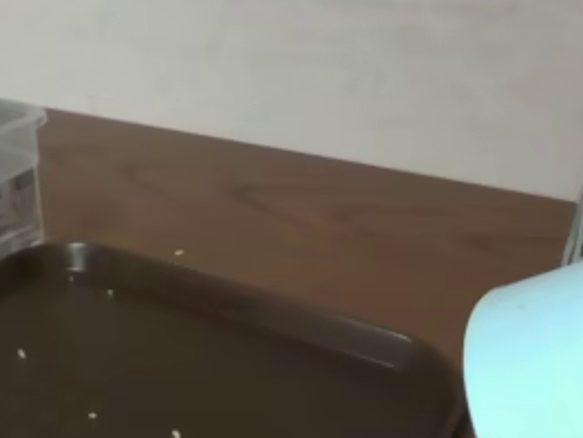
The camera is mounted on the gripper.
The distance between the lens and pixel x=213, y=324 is 423 mm.
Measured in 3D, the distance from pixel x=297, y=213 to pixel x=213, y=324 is 167 mm.
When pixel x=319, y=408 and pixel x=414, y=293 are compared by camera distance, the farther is pixel x=414, y=293.
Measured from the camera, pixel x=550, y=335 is 178 mm away.
